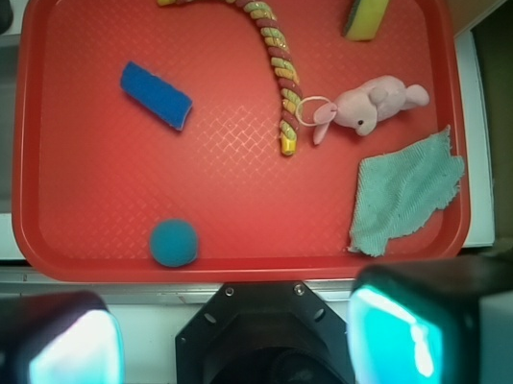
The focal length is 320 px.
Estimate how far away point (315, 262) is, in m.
0.273
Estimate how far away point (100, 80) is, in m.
0.286
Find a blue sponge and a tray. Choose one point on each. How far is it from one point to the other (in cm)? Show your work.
Blue sponge: at (157, 95), depth ≈ 27.1 cm
Tray: at (225, 185), depth ≈ 28.3 cm
Gap across the image ≈ 9.7 cm
Depth gap = 28.3 − 27.1 = 1.2 cm
Straight-line distance = √(gap across the image² + depth gap²) = √(9.7² + 1.2²) = 9.8 cm
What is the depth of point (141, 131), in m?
0.284
